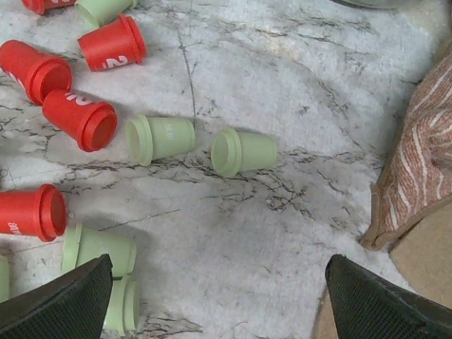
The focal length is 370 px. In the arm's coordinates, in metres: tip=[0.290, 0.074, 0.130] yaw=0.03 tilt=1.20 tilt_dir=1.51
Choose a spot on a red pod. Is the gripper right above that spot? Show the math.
Red pod: at (114, 45)
Going straight down, the gripper lands at: (179, 300)
Error right in the image ~ -0.058 m
Error up in the image ~ 0.176 m
Image right, in the arm's axes = (cos(yaw), sin(yaw)) = (cos(0.03), sin(0.03)) = (1.000, 0.030)
Image up, in the arm's axes = (-sin(yaw), cos(yaw)) = (-0.030, 1.000)
Move = error right * image right + error up * image up = -0.058 * (1.000, 0.030) + 0.176 * (-0.030, 1.000) = (-0.063, 0.174) m
Target = tip + move = (0.290, 0.074) + (-0.063, 0.174) = (0.227, 0.248) m
Distance to move = sqrt((-0.063)**2 + 0.174**2) = 0.185 m
Lined up (within 0.02 m)? 0.185 >= 0.02, so no
